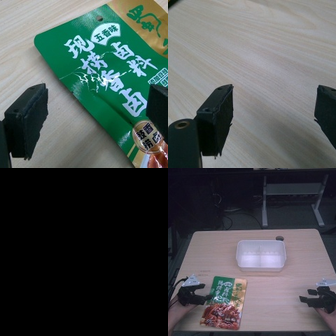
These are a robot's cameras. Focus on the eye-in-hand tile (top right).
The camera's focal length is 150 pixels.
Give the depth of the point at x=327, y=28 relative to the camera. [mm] 162 mm
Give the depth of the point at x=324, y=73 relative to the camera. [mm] 140 mm
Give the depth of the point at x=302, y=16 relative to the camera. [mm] 180 mm
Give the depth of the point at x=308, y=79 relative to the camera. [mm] 141 mm
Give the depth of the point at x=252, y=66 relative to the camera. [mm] 165 mm
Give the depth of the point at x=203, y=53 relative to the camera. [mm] 194 mm
